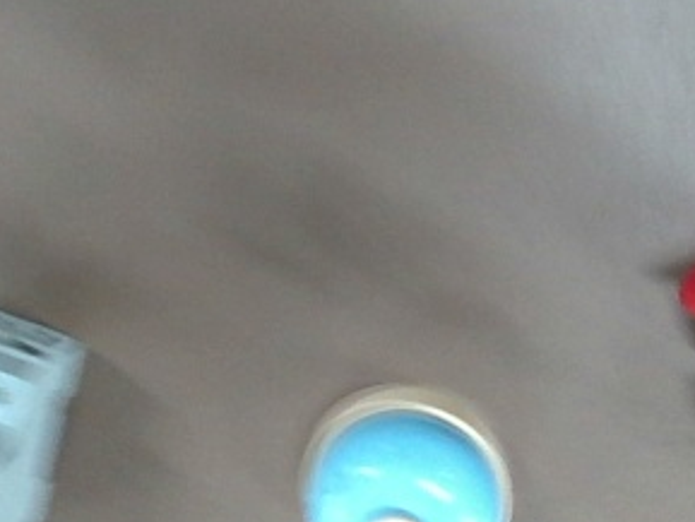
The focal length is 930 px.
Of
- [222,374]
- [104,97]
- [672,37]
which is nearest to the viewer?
[672,37]

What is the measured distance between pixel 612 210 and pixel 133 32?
0.508 ft

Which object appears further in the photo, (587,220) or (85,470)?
(85,470)

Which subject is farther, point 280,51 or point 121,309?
point 121,309

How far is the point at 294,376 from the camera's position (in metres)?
0.31

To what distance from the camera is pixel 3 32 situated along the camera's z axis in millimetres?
287

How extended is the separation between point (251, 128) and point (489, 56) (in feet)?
0.25

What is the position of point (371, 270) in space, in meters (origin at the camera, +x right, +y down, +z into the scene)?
(0.007, 0.003, 0.294)

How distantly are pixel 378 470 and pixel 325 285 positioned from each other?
59 mm

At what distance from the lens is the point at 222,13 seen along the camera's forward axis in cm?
27.8

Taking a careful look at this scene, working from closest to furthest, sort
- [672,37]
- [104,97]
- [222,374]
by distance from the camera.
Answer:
[672,37] < [104,97] < [222,374]

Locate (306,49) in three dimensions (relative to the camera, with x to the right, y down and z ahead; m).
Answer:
(-0.012, -0.064, 0.278)

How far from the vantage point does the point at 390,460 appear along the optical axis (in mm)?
277

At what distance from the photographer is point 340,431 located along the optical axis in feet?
0.97

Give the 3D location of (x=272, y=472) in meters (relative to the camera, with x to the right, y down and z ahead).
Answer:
(-0.025, 0.071, 0.317)

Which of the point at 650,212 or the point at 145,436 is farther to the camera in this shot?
the point at 145,436

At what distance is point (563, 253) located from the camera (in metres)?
0.28

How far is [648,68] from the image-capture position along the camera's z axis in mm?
268

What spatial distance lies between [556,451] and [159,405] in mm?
130

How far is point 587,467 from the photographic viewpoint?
30.2 cm

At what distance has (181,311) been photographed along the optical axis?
0.30 m

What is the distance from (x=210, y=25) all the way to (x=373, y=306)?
0.10 meters

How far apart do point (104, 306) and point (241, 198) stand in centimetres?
6.1
